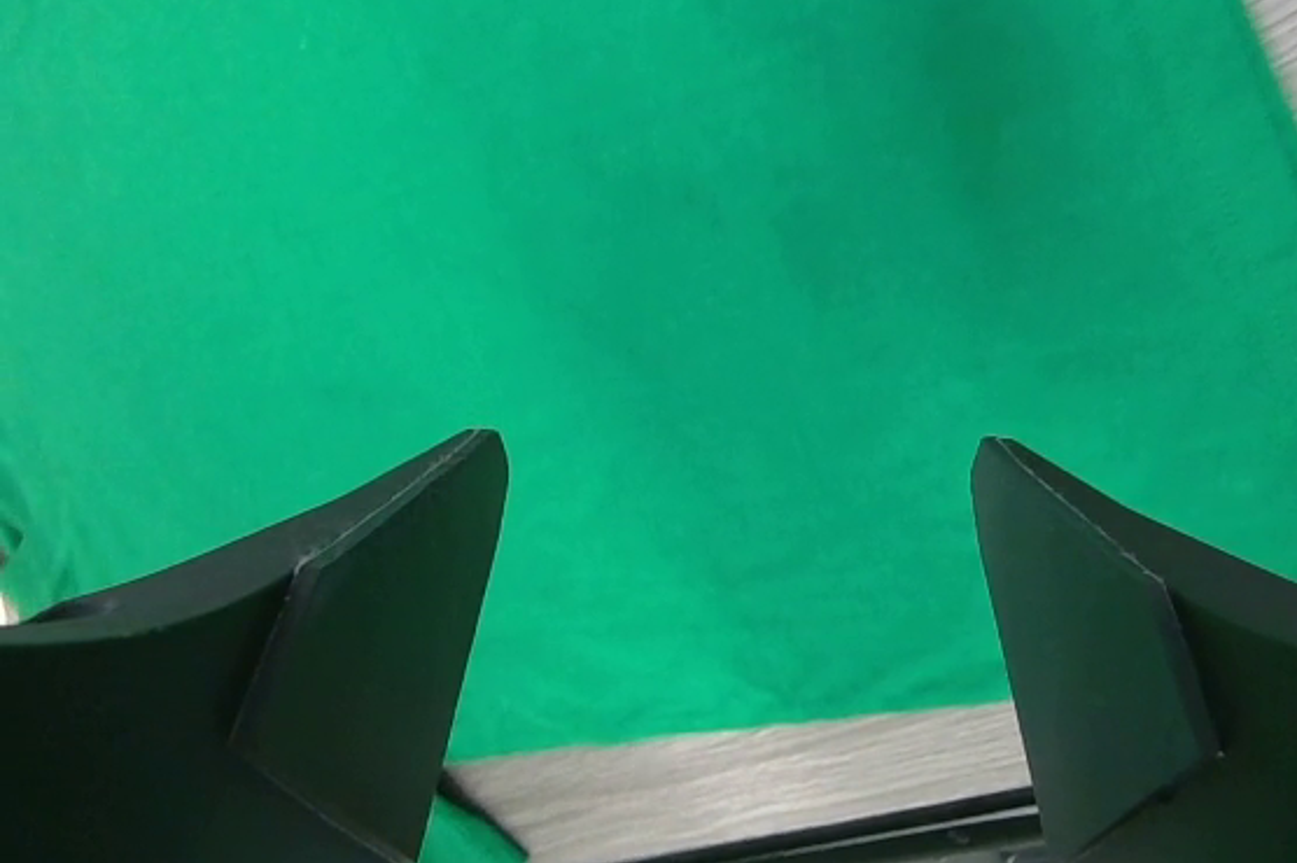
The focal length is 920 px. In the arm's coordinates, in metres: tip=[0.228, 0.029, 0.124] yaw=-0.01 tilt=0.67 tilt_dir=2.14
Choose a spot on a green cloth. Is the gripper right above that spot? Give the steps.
Green cloth: at (749, 143)
Where the gripper would land: (902, 286)
Offset right in the picture ≈ -0.043 m
Offset up in the picture ≈ 0.036 m
Picture right, in the arm's axes = (cos(yaw), sin(yaw)) = (cos(-0.01), sin(-0.01)) = (1.000, -0.010)
Picture up, in the arm's axes = (-sin(yaw), cos(yaw)) = (0.010, 1.000)
Move = offset right × picture right + offset up × picture up = -0.043 × (1.000, -0.010) + 0.036 × (0.010, 1.000) = (-0.043, 0.036) m
New position = tip + move = (0.228, 0.029) + (-0.043, 0.036) = (0.185, 0.065) m
Length of the move = √((-0.043)² + 0.036²) = 0.056 m
Lined up (within 0.02 m)? 0.056 ≥ 0.02, so no
